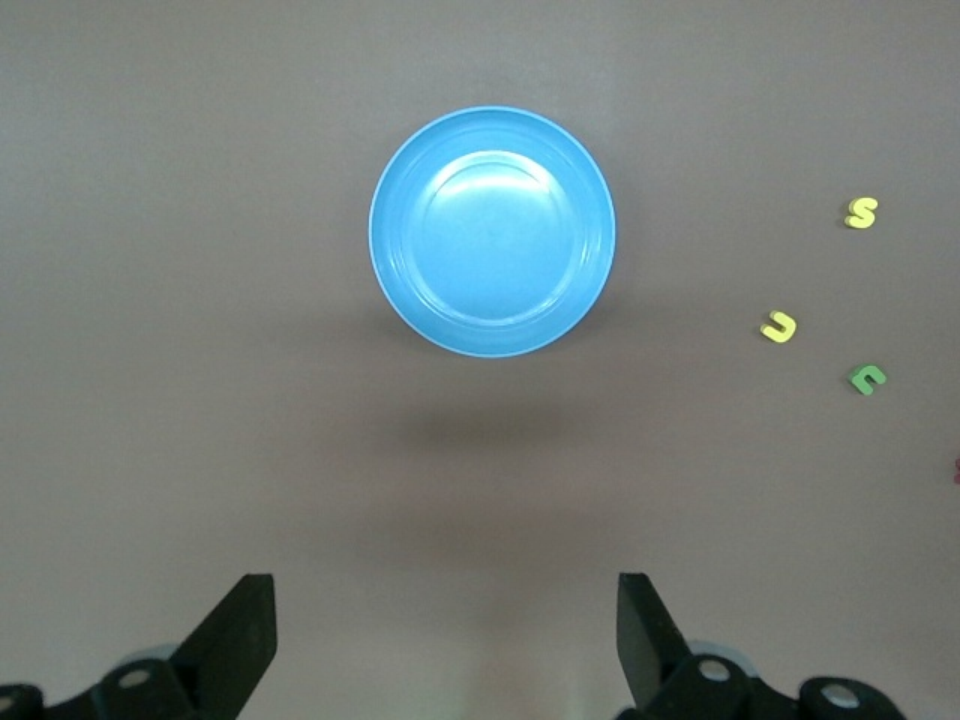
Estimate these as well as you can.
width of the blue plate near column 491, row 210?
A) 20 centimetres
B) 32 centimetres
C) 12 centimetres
A
